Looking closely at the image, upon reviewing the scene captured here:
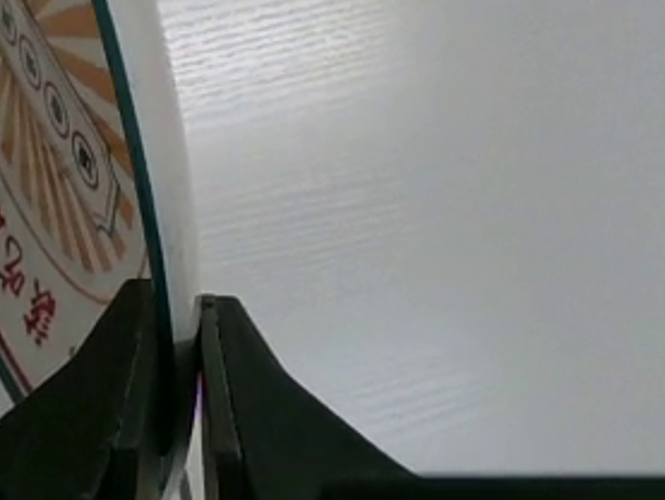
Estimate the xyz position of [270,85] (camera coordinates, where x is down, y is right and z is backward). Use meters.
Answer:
(-0.063, -0.024, -0.358)

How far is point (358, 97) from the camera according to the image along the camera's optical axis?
0.372m

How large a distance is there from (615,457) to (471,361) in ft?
0.296

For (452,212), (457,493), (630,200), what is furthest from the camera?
(630,200)

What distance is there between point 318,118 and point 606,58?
0.131 meters

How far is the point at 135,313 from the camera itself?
5.01 inches

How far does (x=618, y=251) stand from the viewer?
1.416 feet

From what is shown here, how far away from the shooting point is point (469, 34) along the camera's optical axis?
0.386 meters

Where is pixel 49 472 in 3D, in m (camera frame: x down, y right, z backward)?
(0.019, -0.024, -0.078)

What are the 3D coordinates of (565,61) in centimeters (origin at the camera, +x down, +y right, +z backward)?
(-7.9, 9.5, -40.5)

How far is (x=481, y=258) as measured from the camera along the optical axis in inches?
15.99

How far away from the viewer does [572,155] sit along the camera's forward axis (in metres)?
0.414

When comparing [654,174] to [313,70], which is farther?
[654,174]

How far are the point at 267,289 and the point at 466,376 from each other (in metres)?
0.098

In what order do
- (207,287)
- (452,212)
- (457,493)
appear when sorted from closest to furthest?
(457,493)
(207,287)
(452,212)

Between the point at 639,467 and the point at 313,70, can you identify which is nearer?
the point at 313,70

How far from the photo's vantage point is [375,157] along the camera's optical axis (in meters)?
0.380

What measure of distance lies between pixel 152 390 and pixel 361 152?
27.3 cm

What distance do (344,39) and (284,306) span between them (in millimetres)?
107

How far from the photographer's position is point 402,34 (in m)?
0.375

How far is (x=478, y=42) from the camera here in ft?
1.272

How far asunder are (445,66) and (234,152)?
94 mm

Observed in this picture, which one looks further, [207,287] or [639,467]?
[639,467]
